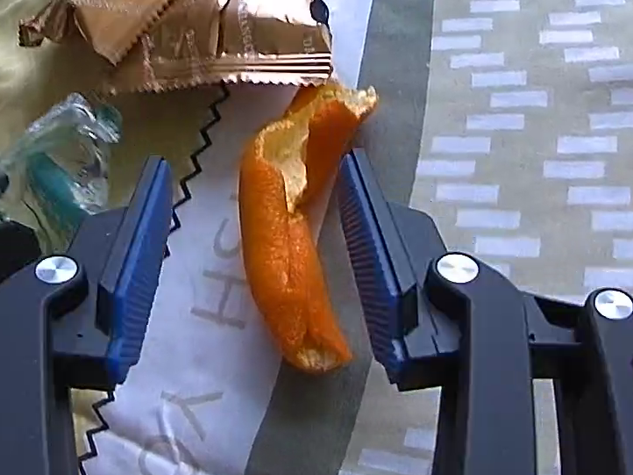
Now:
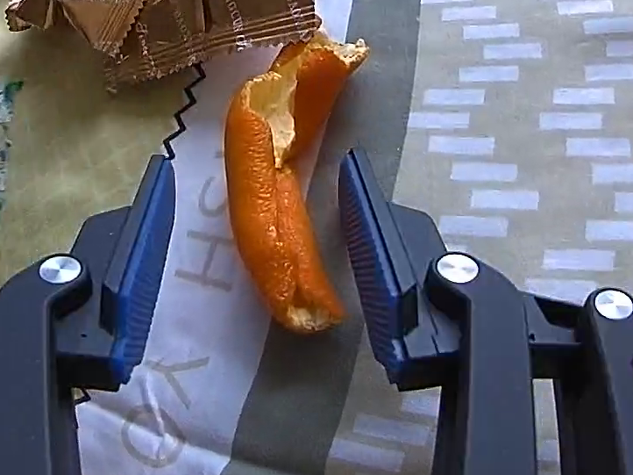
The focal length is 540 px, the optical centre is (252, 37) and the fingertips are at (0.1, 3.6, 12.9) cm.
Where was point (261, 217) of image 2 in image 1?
[274, 264]
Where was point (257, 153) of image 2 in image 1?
[270, 201]
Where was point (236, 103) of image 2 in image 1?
[250, 152]
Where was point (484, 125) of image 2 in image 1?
[489, 173]
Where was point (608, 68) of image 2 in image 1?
[613, 117]
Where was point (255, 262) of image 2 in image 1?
[268, 306]
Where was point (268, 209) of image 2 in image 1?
[281, 256]
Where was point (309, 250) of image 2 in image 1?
[319, 295]
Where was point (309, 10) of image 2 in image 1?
[324, 57]
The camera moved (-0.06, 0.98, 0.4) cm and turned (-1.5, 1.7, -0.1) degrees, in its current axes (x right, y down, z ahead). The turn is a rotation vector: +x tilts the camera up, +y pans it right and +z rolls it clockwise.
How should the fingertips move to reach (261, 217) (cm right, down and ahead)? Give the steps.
Match in image 1: (274, 264)
Lens distortion: too large to triangulate
Estimated depth: about 11.7 cm
Right of the camera = (x - centre x) * depth / focal length = (261 - 252) * 11.7 / 540 = 0.2 cm
Down from the camera = (y - centre y) * depth / focal length = (217 - 37) * 11.7 / 540 = 3.9 cm
From the fingertips = (right, down, depth) - fingertips = (0.2, 3.9, 11.7) - (0.1, 3.6, 12.9) = (0.1, 0.3, -1.2) cm
Between the fingers? yes
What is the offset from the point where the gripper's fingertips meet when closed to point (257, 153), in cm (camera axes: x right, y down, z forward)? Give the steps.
Match in image 1: (270, 201)
Lens distortion: too large to triangulate
Estimated depth: about 12.6 cm
Right of the camera = (x - centre x) * depth / focal length = (257 - 252) * 12.6 / 540 = 0.1 cm
Down from the camera = (y - centre y) * depth / focal length = (153 - 37) * 12.6 / 540 = 2.7 cm
From the fingertips = (right, down, depth) - fingertips = (0.1, 2.7, 12.6) - (0.1, 3.6, 12.9) = (0.0, -0.9, -0.3) cm
Between the fingers? yes
